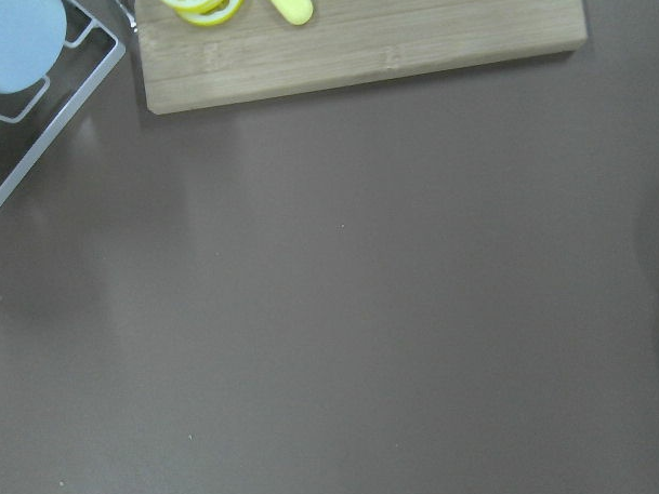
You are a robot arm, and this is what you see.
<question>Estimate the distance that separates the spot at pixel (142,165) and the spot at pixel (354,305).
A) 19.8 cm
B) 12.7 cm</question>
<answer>A)</answer>
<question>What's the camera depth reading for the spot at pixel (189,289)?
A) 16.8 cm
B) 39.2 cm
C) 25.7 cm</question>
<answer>B)</answer>
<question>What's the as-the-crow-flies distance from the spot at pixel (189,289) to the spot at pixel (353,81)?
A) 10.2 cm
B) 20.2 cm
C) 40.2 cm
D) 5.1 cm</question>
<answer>B)</answer>
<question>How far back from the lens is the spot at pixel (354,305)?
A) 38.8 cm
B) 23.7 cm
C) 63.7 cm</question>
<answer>A)</answer>
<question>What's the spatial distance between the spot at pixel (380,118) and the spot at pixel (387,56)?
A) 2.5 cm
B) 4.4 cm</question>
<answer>B)</answer>
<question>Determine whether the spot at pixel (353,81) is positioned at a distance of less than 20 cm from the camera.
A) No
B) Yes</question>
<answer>A)</answer>
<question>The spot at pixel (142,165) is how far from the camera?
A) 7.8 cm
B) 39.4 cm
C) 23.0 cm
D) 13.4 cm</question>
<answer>B)</answer>
